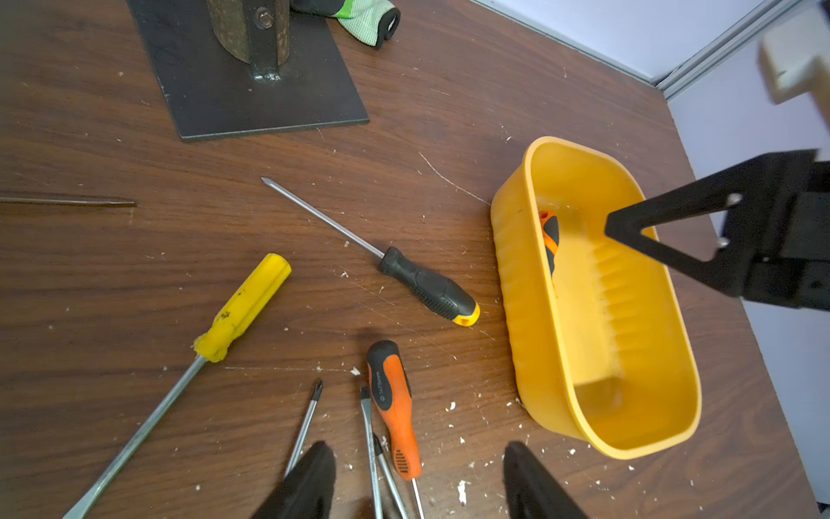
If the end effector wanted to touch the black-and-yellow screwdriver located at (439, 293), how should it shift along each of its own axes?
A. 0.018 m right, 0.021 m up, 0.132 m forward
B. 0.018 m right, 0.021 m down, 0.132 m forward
B.
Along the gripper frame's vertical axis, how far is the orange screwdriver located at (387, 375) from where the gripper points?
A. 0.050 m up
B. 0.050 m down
B.
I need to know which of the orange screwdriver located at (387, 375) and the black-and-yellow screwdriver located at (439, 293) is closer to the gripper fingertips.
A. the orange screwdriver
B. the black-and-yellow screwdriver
A.
